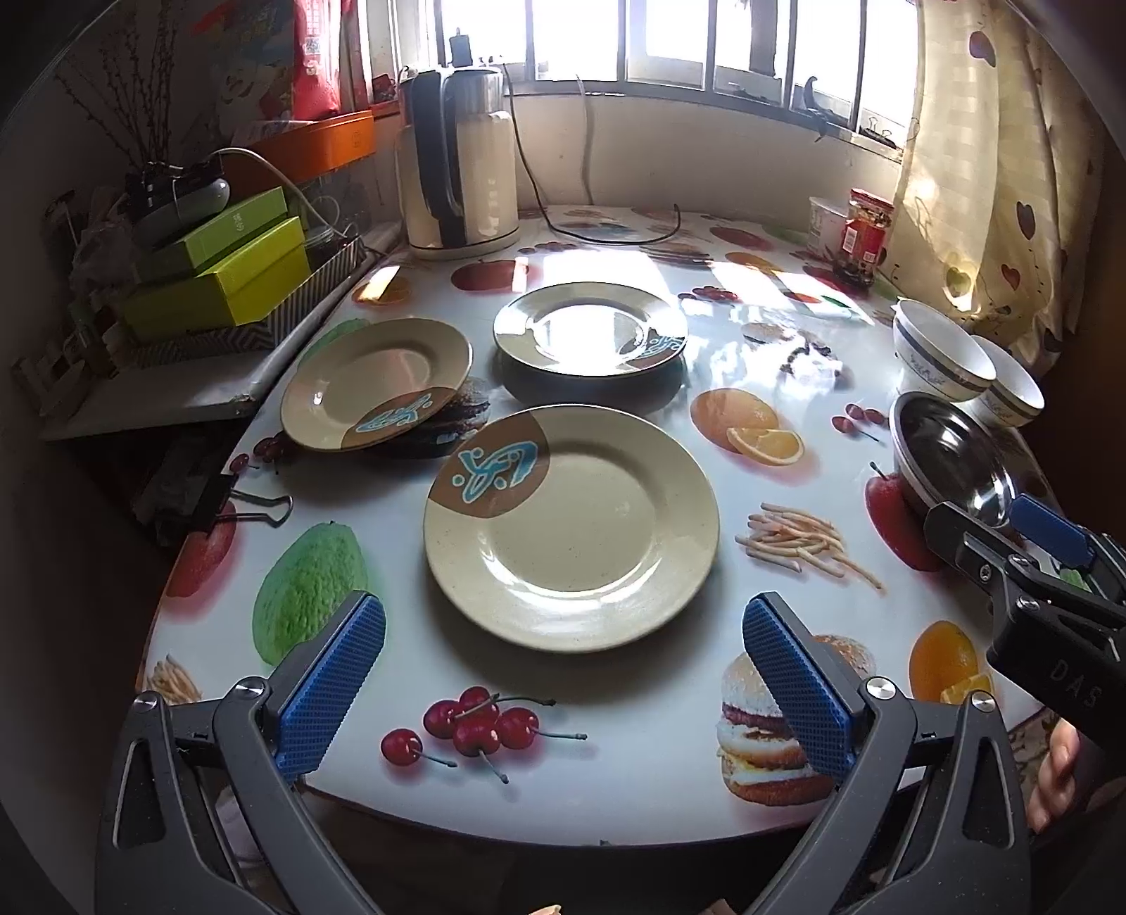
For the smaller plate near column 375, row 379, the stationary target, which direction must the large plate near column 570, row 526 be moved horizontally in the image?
left
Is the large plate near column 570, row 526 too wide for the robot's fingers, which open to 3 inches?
yes
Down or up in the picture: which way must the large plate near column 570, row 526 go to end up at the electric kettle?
up
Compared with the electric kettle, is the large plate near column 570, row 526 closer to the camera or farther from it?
closer
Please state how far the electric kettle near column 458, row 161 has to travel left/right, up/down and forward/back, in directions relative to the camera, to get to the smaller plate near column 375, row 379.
left 1.1 inches, down 10.3 inches, back 2.8 inches
